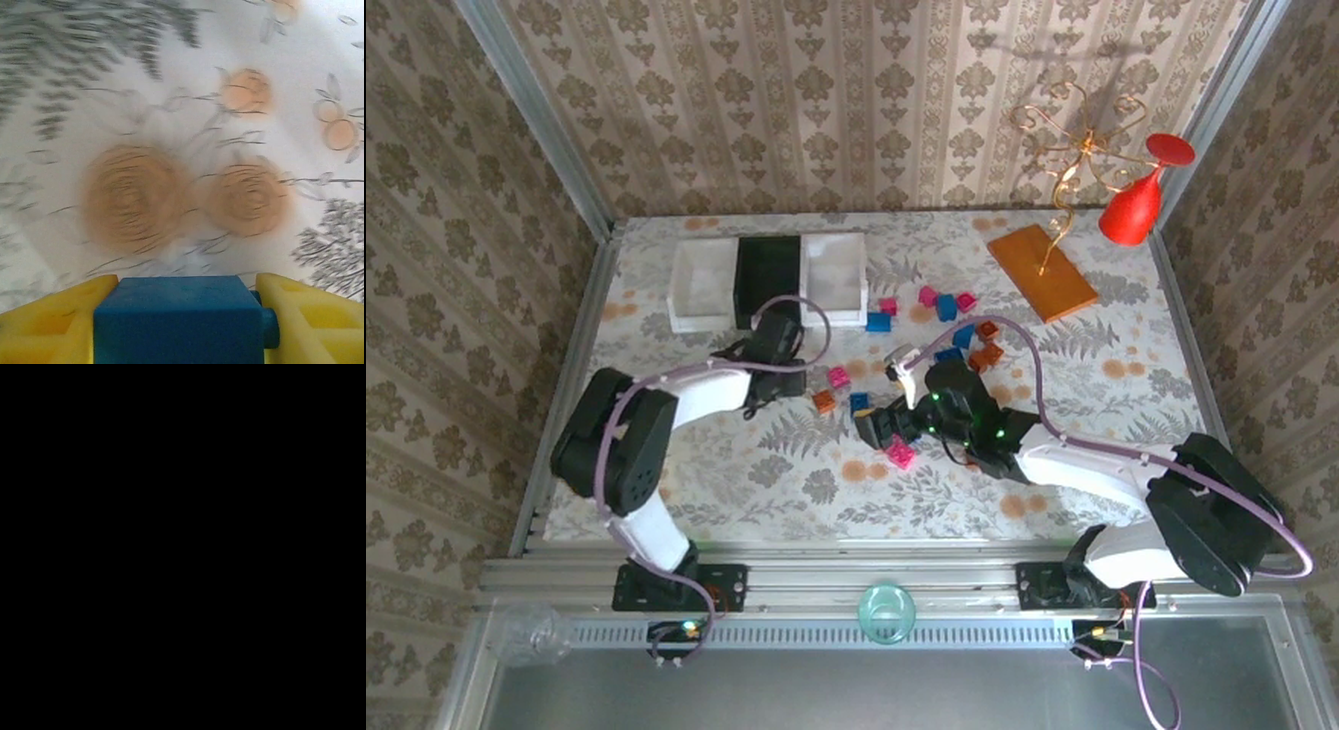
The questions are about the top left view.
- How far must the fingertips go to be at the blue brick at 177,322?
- Approximately 1.1 in
